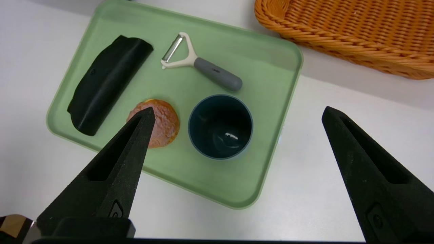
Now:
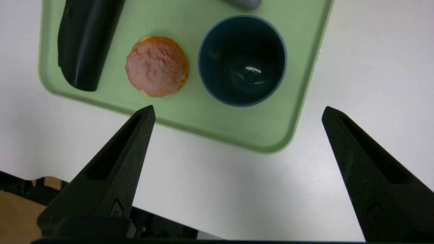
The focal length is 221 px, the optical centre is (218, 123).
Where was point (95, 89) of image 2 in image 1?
[93, 134]
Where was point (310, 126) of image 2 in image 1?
[274, 190]
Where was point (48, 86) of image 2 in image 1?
[51, 127]
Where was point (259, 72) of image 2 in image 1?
[236, 138]
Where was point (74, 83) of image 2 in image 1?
[78, 126]
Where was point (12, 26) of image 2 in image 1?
[37, 75]
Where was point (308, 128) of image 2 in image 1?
[272, 189]
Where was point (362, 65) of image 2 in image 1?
[315, 142]
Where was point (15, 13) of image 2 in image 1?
[44, 66]
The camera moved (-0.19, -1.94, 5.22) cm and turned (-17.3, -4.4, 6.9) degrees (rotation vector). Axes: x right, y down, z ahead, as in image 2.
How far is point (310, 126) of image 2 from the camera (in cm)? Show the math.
Same point in image 1: (274, 190)
Lens distortion: small
With the camera's turn undone = (274, 190) rotated by (17.3, 4.4, -6.9) degrees = (294, 114)
Shift in x = 294 - 310 = -16 px
Pixels from centre = 294 - 218 = 76 px
Depth = (focal length * move right - pixels from centre * move ahead) / shift = (221 * (-0.19) - 76 * 5.22) / (-16) = (-41.99 - 396.72) / (-16) = -438.71 / (-16) = 27.4 cm
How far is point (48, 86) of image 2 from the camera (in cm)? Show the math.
Same point in image 1: (51, 127)
Lens distortion: small
With the camera's turn undone = (51, 127) rotated by (17.3, 4.4, -6.9) degrees = (70, 79)
Shift in x = 70 - 48 = 22 px
Pixels from centre = 70 - 218 = -148 px
Depth = (focal length * move right - pixels from centre * move ahead) / shift = (221 * (-0.19) - (-148) * 5.22) / 22 = (-41.99 - (-772.56)) / 22 = 730.57 / 22 = 33.2 cm
